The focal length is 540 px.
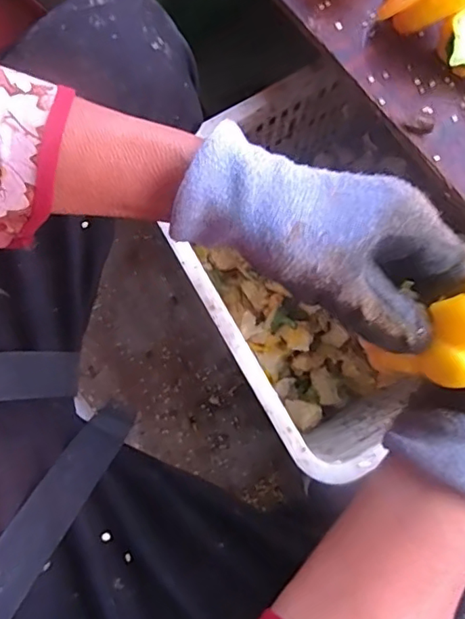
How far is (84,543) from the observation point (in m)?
0.362

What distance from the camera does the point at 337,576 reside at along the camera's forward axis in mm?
273

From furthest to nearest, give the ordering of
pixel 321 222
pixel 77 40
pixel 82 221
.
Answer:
pixel 82 221, pixel 77 40, pixel 321 222

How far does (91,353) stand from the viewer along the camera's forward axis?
0.798m

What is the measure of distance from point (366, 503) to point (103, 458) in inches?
7.56

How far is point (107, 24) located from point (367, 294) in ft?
0.811

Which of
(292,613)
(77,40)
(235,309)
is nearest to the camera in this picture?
(292,613)

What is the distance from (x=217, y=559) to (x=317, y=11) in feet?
1.419

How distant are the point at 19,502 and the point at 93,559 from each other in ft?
0.196

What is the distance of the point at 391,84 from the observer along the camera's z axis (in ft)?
1.451

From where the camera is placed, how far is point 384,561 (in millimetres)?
266

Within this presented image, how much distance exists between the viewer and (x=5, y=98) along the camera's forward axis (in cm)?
23.4

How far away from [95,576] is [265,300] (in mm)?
418

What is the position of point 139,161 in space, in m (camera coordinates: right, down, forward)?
(-0.043, -0.069, 0.242)

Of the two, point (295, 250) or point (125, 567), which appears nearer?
point (295, 250)

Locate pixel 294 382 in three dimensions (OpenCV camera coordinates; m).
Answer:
(0.079, 0.092, 0.715)

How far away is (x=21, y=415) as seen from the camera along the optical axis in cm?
36.8

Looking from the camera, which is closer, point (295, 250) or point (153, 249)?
point (295, 250)

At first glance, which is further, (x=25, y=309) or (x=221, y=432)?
(x=221, y=432)

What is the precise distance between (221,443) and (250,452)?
0.041m

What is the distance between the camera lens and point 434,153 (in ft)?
1.416

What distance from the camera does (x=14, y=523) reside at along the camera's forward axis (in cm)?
33.6

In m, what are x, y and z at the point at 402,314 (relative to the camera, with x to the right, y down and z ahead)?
(0.077, 0.002, 0.250)
